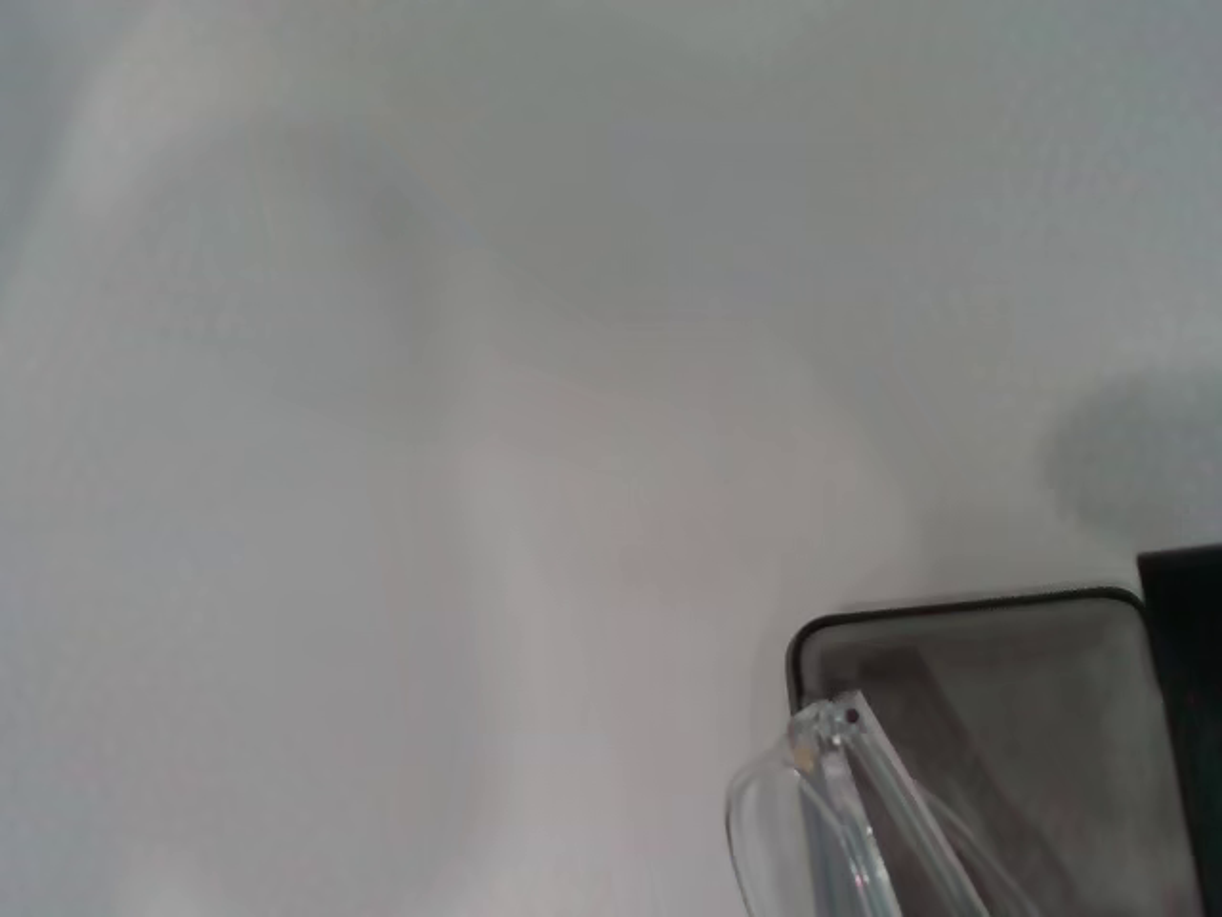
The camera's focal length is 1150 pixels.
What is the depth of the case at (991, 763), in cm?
22.3
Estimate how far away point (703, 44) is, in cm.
27.8
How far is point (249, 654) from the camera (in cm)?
25.5
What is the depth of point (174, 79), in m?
0.287
